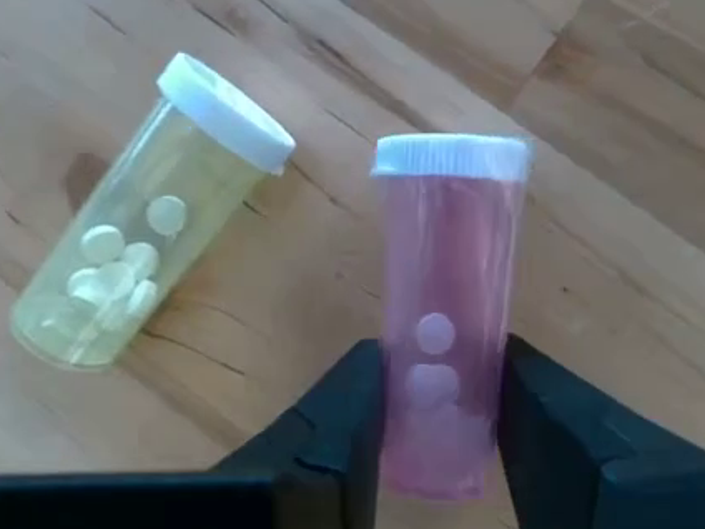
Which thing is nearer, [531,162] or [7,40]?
[531,162]

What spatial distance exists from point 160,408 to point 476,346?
0.252ft

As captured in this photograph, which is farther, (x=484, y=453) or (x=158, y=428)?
(x=158, y=428)

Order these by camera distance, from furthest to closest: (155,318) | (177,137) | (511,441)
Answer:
(155,318) > (177,137) > (511,441)

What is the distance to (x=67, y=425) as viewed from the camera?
0.13 m

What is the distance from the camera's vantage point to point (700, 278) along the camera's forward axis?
0.334ft

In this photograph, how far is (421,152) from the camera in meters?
0.09

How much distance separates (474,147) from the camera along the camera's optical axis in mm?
89

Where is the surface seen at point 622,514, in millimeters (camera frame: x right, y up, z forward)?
(27, -25, 53)

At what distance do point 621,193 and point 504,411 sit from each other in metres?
0.05

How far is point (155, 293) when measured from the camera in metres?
0.12

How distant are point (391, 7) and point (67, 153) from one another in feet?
0.26

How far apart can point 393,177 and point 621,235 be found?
0.159 ft

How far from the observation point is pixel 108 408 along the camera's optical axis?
130 mm

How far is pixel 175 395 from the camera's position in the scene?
0.416ft

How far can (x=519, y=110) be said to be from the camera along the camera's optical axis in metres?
0.11

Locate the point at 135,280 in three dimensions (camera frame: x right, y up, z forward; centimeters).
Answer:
(-4.5, -0.3, 11.5)
